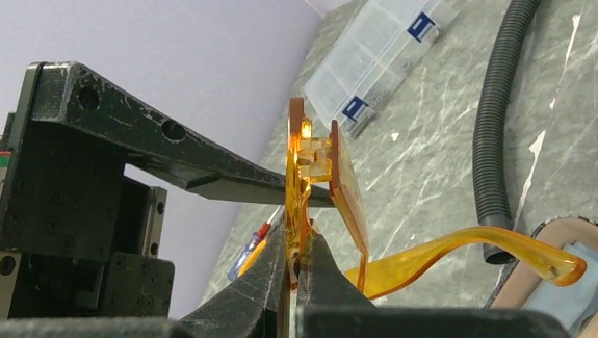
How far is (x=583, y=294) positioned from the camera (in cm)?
26.5

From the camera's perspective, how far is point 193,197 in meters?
0.752

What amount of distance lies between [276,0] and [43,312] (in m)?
0.763

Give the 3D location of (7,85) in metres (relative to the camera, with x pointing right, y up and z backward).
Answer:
(-0.391, 0.111, -0.625)

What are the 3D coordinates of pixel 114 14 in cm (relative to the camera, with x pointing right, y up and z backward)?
(-27.4, 23.1, -69.2)

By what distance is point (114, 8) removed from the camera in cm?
69.2

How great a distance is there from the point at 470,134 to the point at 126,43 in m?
0.532

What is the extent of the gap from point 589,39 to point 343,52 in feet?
1.028

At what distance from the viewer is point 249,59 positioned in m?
0.803

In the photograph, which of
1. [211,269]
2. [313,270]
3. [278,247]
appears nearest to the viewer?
[313,270]

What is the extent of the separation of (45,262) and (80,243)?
15 mm

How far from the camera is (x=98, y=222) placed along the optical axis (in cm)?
16.7

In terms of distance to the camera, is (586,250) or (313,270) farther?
(586,250)

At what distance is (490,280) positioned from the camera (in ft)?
1.106

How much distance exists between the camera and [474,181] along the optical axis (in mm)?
364

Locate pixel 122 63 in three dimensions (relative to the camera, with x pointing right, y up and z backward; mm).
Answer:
(-266, 158, -698)

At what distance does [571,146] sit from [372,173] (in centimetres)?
22.1

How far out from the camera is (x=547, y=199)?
0.330 meters

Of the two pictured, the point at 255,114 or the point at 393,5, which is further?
the point at 255,114

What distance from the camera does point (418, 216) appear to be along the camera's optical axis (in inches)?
16.89

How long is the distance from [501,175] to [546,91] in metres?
0.086

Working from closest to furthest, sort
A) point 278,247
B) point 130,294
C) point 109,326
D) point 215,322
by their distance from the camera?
point 109,326 < point 215,322 < point 278,247 < point 130,294
